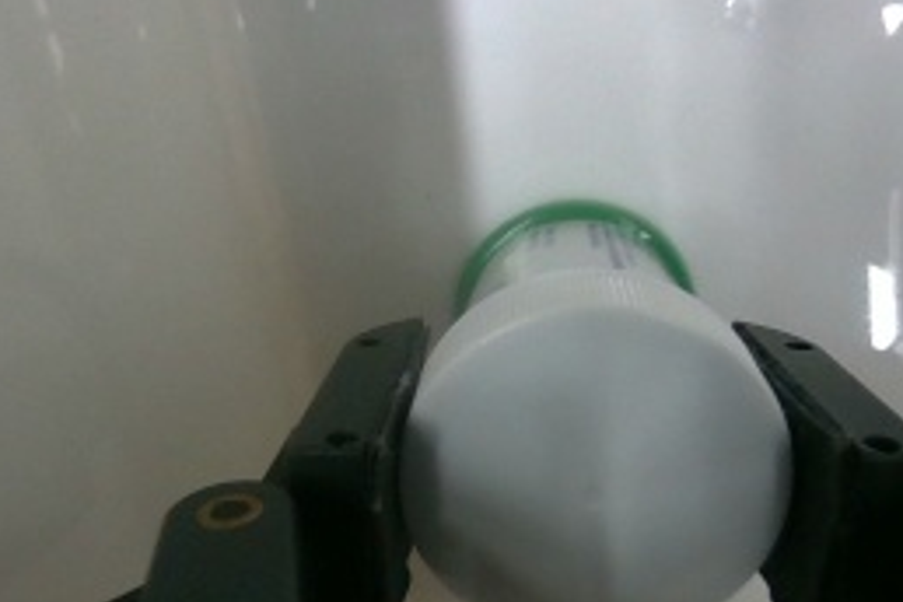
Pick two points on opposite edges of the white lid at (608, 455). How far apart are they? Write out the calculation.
Real size ≈ 4.1 cm
Edges: (404, 455), (789, 455)
Size in the image = 789 − 404 = 385 px
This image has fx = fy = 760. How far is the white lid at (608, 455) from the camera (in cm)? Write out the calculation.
Distance = focal length × real size ÷ size in the image = 760 × 4.1 ÷ 385 = 8.1 cm
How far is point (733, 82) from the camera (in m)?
0.115
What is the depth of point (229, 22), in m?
0.116
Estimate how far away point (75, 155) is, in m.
0.125
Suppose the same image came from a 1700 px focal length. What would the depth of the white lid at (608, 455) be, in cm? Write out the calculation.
Distance = focal length × real size ÷ size in the image = 1700 × 4.1 ÷ 385 = 18.1 cm
